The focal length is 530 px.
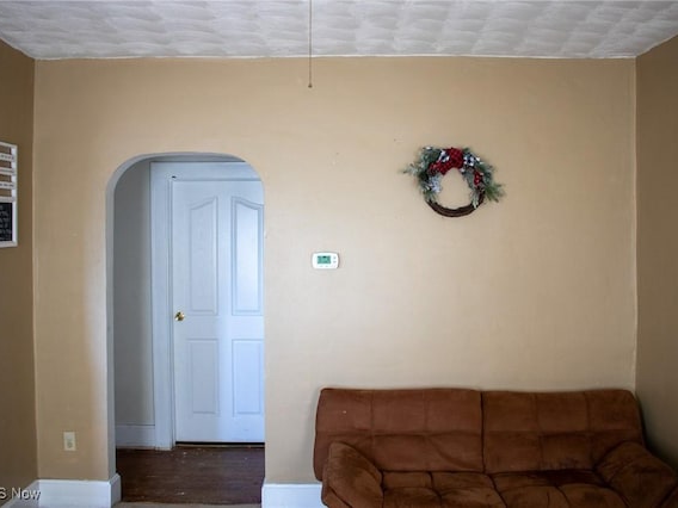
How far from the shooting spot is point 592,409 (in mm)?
2662

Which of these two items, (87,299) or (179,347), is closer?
(87,299)

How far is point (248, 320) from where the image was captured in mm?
3752

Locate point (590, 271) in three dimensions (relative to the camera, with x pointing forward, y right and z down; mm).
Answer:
(2851, 1368, 94)

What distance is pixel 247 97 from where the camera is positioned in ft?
9.52

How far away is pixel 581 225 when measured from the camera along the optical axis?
9.34 ft

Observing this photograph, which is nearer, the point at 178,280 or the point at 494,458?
the point at 494,458

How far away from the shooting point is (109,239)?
3.00m

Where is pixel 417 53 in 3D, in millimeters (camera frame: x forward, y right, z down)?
(2810, 416, -1068)

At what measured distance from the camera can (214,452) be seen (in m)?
3.71

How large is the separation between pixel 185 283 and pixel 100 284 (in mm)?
841

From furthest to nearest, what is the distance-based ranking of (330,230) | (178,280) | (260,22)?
(178,280) > (330,230) > (260,22)

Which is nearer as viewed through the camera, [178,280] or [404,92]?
[404,92]

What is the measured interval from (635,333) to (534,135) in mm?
1214

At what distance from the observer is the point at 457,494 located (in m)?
2.31

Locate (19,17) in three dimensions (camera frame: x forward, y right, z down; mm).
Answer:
(2419, -1425, -1058)

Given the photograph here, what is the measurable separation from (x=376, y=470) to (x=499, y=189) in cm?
157

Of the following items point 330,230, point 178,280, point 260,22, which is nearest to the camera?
point 260,22

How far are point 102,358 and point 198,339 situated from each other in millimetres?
866

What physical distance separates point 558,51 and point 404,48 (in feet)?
2.67

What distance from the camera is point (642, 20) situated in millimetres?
2370

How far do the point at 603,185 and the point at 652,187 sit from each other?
0.24 meters

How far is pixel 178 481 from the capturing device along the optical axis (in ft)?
10.8
